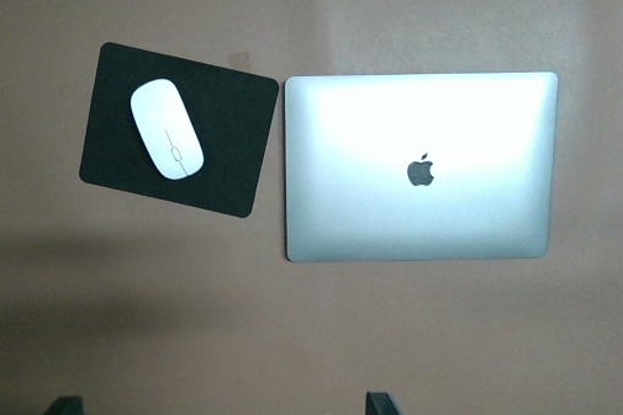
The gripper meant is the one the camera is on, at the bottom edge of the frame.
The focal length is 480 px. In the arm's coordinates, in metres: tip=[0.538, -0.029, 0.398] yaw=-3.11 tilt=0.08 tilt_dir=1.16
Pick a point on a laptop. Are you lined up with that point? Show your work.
Laptop: pixel (420, 166)
Going straight down, the gripper lands at: (261, 222)
Gap right in the picture ≈ 0.180 m
Gap up in the picture ≈ 0.062 m
Picture right, in the arm's axes = (cos(yaw), sin(yaw)) = (cos(-3.11), sin(-3.11)) = (-1.000, -0.032)
Picture up, in the arm's axes = (-sin(yaw), cos(yaw)) = (0.032, -1.000)
Move = gap right × picture right + gap up × picture up = 0.180 × (-1.000, -0.032) + 0.062 × (0.032, -1.000) = (-0.178, -0.068) m
Goal = tip + move = (0.538, -0.029) + (-0.178, -0.068) = (0.360, -0.097) m
Length of the move = √((-0.178)² + (-0.068)²) = 0.191 m
Lined up (within 0.02 m)? 0.191 ≥ 0.02, so no
